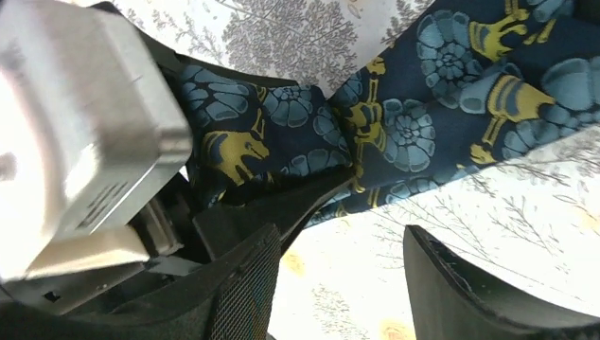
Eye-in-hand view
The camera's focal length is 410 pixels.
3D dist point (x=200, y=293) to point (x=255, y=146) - 4 in
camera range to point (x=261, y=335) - 5 in
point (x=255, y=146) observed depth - 7 in
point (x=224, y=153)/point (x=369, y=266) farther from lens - point (x=369, y=266)
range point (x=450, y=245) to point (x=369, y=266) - 3 in
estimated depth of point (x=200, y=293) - 3 in
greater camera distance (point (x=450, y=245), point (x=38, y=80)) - point (x=450, y=245)
